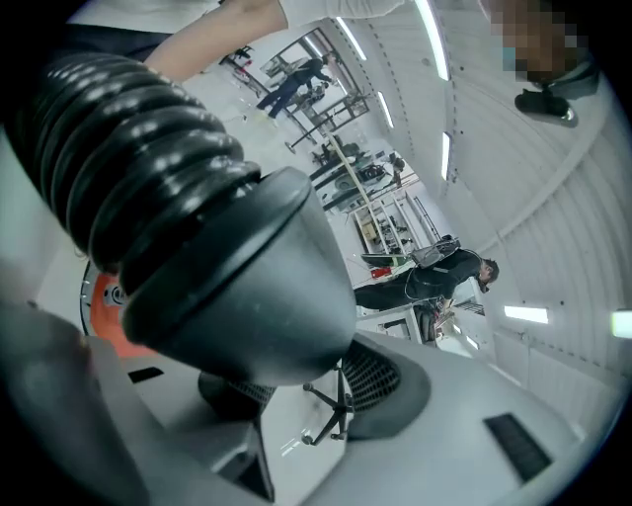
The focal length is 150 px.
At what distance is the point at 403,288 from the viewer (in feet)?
4.142

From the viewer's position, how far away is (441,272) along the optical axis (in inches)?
39.78

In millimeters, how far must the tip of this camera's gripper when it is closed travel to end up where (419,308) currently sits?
1427

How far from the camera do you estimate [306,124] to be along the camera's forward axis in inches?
141.43

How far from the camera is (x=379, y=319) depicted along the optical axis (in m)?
1.201

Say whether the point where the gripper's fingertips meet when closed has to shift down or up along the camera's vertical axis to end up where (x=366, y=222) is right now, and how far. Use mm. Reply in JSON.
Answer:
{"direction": "up", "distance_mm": 1086}

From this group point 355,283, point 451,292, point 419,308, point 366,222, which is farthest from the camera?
point 366,222

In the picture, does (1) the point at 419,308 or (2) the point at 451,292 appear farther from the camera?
(1) the point at 419,308

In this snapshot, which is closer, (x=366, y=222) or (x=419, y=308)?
(x=419, y=308)

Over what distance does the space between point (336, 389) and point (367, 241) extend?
12.718 ft

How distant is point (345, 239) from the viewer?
9.753 feet

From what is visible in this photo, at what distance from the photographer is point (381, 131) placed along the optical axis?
4.139 meters

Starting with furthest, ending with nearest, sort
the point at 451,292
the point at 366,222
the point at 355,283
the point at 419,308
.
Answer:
the point at 366,222, the point at 355,283, the point at 419,308, the point at 451,292

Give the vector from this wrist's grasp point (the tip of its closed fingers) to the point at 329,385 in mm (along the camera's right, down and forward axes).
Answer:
(130, 1036, 917)

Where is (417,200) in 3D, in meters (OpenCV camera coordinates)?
(3.327, -1.831, 4.135)

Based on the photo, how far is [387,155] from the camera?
4867 mm

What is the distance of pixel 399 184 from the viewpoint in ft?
14.038

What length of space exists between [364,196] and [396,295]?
1.016m

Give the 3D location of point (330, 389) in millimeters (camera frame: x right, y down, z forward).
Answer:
(131, 1126, 1010)

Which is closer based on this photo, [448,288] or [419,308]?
[448,288]

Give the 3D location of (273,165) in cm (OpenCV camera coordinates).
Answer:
(-53.5, -116.6, 170.9)

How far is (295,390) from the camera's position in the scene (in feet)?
2.555

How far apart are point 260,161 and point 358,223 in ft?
11.585

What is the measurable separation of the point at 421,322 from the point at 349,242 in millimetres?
2270

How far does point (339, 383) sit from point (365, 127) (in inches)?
248.71

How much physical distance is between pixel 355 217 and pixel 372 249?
1109mm
